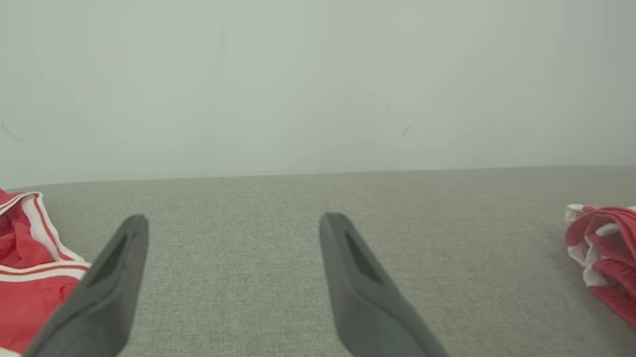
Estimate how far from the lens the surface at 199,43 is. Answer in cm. Depth: 57.3 cm.
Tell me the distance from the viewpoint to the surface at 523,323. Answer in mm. 286 mm.
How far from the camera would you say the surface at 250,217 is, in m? It's about 0.379 m away.
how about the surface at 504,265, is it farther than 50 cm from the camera no
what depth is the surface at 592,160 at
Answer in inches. I'd estimate 30.4 in.
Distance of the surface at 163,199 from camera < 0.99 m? yes
